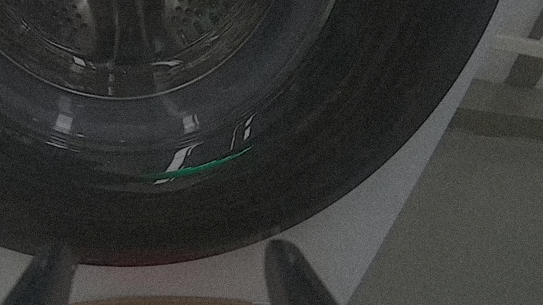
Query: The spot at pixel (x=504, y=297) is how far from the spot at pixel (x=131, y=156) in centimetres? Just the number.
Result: 84.7
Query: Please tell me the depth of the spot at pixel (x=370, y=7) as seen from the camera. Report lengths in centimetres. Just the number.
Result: 39.9
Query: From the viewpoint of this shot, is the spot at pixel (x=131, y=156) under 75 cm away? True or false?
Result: True
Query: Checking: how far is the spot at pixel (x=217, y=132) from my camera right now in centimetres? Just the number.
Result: 42.9
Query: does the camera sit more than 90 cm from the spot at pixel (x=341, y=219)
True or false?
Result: False
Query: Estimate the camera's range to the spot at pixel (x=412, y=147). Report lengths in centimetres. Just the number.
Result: 45.9
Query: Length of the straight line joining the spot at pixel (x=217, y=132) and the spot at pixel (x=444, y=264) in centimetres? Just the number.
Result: 74.1
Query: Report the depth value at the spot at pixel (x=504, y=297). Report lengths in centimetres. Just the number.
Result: 99.1
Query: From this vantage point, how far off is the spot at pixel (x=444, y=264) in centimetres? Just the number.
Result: 101.9
